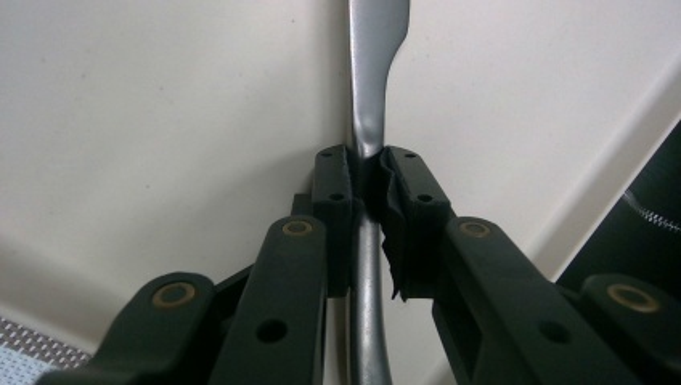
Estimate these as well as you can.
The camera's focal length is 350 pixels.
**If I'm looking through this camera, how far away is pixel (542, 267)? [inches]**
6in.

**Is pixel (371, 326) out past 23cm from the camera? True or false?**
False.

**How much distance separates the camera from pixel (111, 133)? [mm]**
86mm.

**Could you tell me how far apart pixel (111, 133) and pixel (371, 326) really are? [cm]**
9cm.

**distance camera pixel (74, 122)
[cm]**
8cm.

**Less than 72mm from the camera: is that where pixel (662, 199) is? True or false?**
False.

